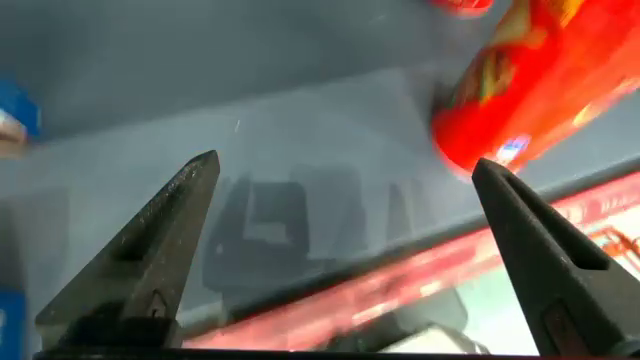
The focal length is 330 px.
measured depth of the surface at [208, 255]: 17.8 cm
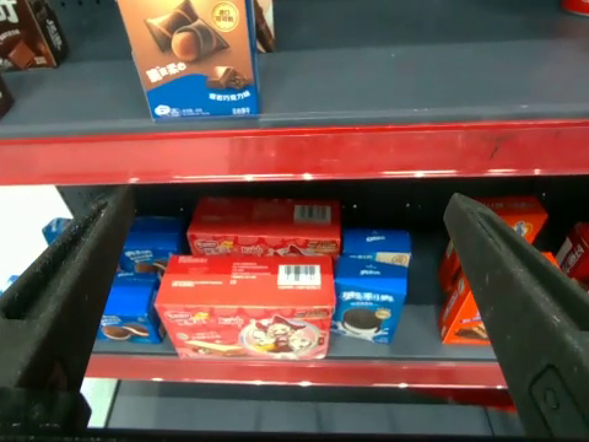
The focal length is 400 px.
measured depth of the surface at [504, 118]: 31.6 cm
